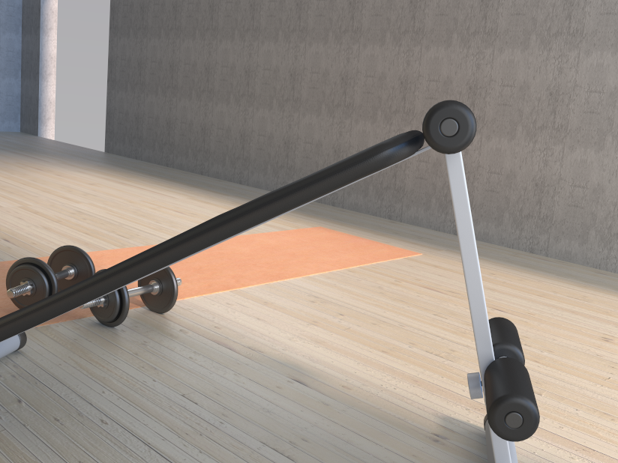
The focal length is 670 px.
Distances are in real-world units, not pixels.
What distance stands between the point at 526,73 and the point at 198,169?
3013 mm

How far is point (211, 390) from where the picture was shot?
1.65 m

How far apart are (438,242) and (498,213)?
40 centimetres

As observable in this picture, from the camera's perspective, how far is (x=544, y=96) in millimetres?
3586

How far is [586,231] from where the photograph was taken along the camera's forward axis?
137 inches

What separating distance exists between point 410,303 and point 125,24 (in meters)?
4.86

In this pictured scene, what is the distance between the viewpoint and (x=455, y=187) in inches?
47.1

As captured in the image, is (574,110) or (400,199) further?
(400,199)

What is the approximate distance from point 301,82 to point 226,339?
10.3 ft

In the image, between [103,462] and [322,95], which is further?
[322,95]

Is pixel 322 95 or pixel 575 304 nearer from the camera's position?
pixel 575 304

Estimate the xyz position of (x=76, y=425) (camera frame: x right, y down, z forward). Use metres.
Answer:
(-0.49, 0.41, 1.44)

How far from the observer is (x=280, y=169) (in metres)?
5.04

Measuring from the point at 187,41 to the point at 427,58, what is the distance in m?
2.44

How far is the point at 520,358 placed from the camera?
1291mm

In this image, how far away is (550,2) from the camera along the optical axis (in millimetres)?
3521

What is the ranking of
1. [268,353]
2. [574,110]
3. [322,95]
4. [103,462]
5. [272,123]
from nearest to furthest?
[103,462]
[268,353]
[574,110]
[322,95]
[272,123]

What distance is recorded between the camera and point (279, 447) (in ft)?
4.64

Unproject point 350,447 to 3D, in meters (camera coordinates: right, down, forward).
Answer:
(0.09, 0.47, 1.44)

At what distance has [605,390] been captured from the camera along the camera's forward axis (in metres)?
1.87

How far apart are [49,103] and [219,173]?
3.25 m

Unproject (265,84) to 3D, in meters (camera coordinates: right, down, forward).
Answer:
(-0.33, -1.12, 5.07)

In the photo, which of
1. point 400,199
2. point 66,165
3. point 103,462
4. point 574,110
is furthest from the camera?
point 66,165
